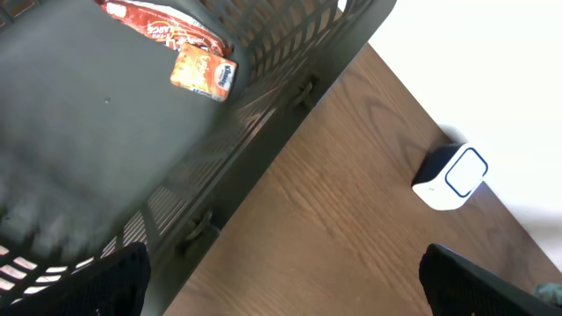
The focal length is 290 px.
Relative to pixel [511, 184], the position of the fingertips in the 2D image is lower.
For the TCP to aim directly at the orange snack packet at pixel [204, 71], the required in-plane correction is 101 mm left and 12 mm up.
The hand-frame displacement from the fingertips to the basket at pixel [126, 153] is 194 mm left, 76 mm down and 247 mm forward.
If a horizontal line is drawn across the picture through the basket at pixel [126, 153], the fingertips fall below it.
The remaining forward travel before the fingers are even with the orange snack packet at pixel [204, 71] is 306 mm.
